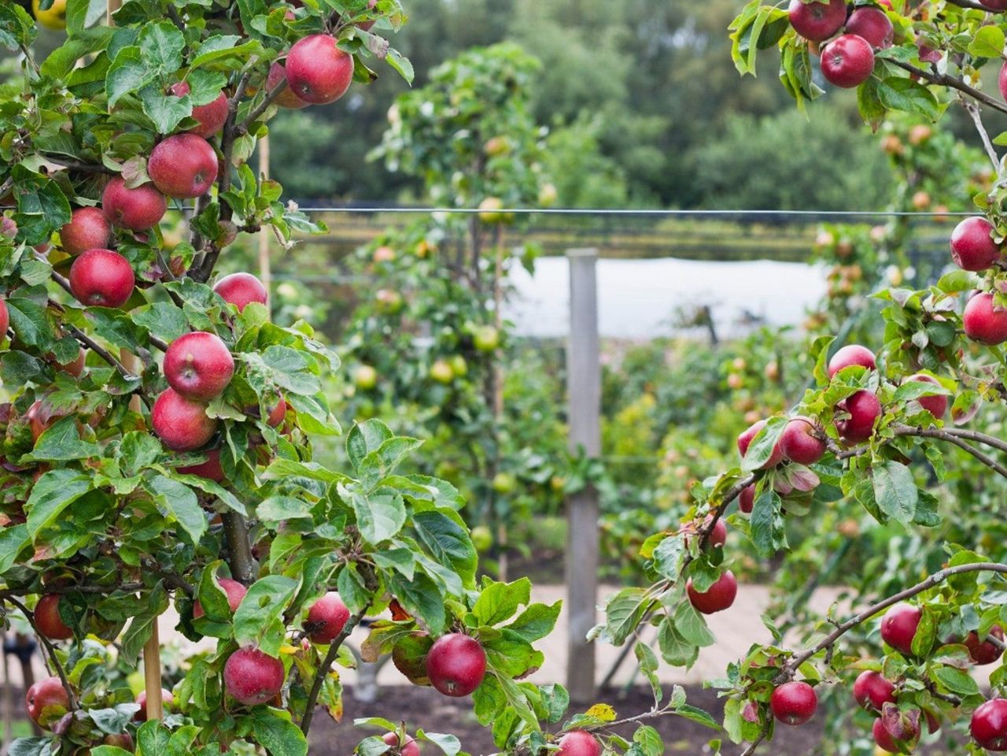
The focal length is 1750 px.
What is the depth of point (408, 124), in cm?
532.4
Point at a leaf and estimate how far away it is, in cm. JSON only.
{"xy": [179, 505], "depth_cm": 173.9}
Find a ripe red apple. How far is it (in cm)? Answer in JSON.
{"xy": [198, 366], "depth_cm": 175.6}
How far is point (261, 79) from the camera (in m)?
1.919
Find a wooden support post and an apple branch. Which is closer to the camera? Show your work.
Wooden support post: at (590, 446), depth ≈ 476.6 cm
Apple branch: at (327, 668), depth ≈ 186.8 cm
Compare the depths: 186.8 < 476.6
Closer to the camera: apple branch
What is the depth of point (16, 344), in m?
1.927
